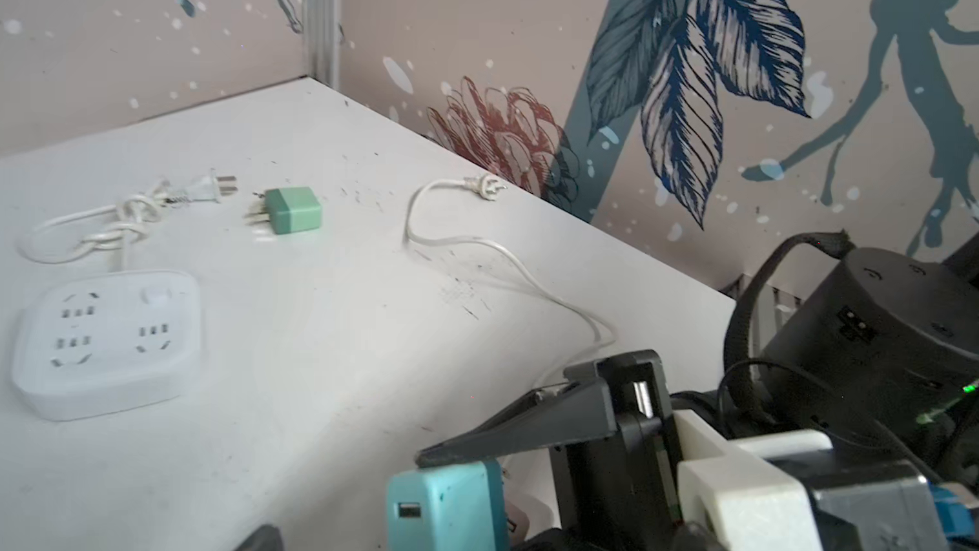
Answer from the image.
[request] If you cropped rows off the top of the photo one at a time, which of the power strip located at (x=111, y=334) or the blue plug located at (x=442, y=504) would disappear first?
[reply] The power strip.
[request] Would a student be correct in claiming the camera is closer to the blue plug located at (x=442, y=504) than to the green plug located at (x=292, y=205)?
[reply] Yes.
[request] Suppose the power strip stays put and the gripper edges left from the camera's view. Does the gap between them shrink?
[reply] Yes.
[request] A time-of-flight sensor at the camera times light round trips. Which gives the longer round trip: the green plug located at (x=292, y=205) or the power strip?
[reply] The green plug.
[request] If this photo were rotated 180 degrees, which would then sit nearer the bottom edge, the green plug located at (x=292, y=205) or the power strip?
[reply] The green plug.
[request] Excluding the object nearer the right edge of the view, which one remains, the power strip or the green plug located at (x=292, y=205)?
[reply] The power strip.
